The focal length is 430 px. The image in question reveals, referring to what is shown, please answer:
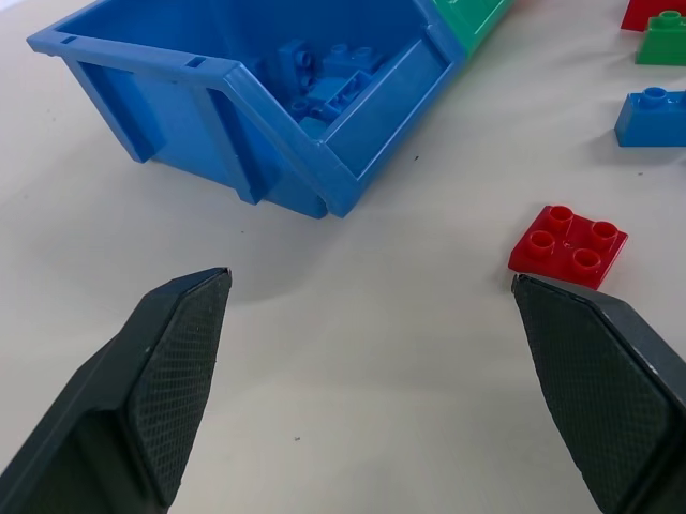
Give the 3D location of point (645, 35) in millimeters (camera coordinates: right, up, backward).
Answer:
(168, 123, -231)

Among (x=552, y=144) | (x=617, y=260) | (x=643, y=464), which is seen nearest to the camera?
(x=643, y=464)

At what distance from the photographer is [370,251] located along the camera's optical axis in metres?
0.188

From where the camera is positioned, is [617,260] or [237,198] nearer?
[617,260]

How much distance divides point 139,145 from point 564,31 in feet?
0.914

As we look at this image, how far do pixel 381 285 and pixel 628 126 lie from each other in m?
0.141

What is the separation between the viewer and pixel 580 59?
0.253m

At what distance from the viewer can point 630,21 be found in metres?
0.261

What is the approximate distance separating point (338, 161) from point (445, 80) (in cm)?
8.8

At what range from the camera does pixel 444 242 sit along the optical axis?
184mm

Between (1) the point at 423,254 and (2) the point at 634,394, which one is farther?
(1) the point at 423,254

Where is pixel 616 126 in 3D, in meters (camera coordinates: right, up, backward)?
(0.137, 0.066, -0.208)

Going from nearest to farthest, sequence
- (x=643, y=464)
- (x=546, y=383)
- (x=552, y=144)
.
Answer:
(x=643, y=464) → (x=546, y=383) → (x=552, y=144)

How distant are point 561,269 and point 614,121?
114mm

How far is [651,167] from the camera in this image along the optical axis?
191mm

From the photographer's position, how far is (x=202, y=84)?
15.7 cm

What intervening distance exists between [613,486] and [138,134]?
0.259 m

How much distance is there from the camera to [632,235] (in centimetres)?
16.8

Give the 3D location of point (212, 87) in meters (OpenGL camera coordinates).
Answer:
(-0.047, 0.063, -0.155)

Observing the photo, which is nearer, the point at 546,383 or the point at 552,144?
the point at 546,383

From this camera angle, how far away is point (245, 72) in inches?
5.95

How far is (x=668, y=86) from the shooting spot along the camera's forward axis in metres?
0.225
